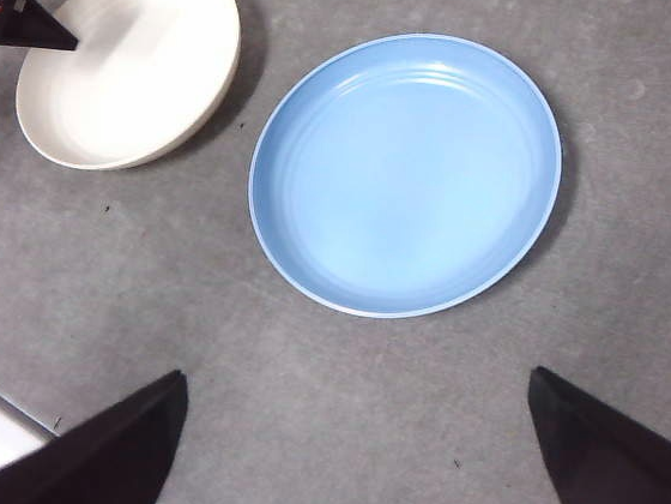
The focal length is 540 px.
The difference in camera distance, the point at (524, 9) minus the point at (394, 503), is 0.089m.
The scene depth at the point at (149, 4) is 0.472m.
The scene depth at the point at (384, 270) is 0.341m.
Seen from the camera, the point at (467, 367) lies at a depth of 0.313m.
